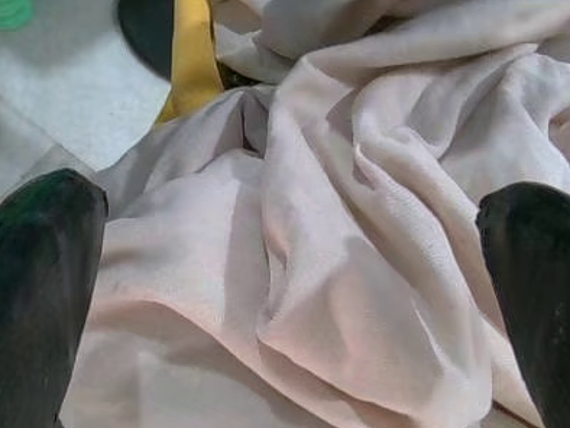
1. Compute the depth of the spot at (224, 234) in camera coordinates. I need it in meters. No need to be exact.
0.13 m
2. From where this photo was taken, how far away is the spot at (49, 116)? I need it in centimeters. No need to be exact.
85 cm
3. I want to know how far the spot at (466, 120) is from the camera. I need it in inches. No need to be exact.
6 in
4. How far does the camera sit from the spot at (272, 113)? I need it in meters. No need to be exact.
0.15 m
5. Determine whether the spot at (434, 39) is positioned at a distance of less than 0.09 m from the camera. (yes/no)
No
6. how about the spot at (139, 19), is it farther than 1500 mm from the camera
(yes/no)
No
